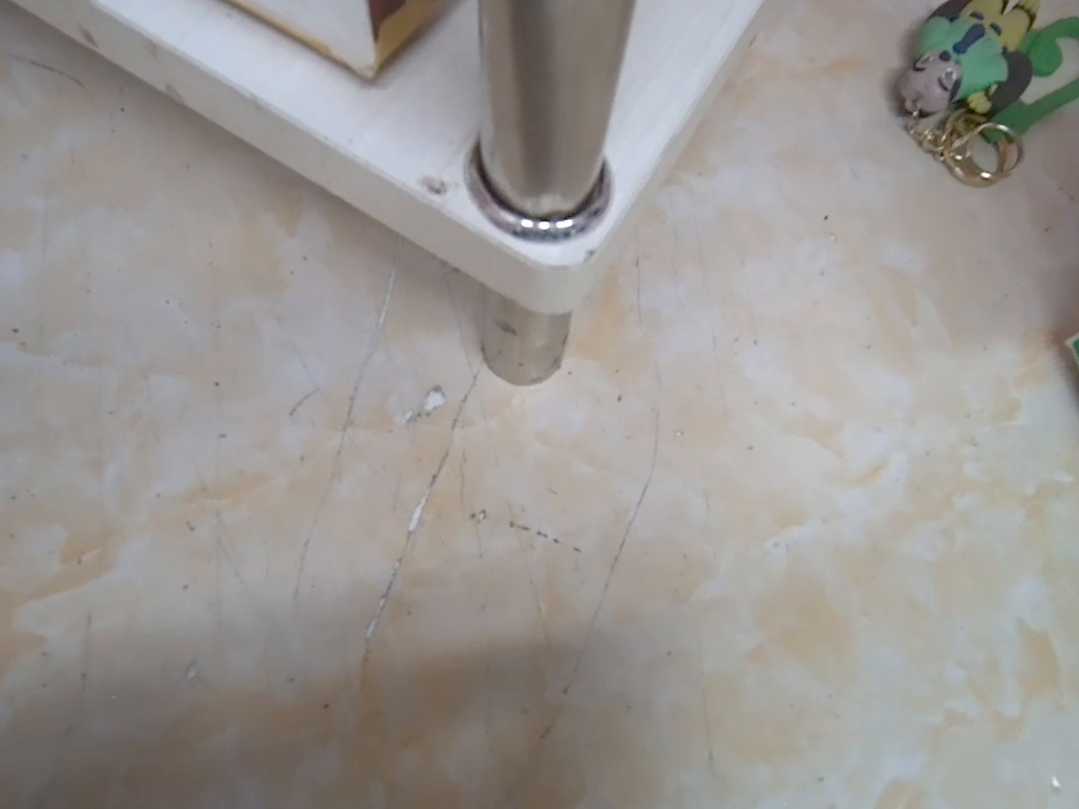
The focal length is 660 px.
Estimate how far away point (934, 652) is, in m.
0.191
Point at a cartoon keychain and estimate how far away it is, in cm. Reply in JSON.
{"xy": [973, 69], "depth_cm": 25.0}
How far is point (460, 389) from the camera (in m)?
0.192
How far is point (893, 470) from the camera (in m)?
0.208
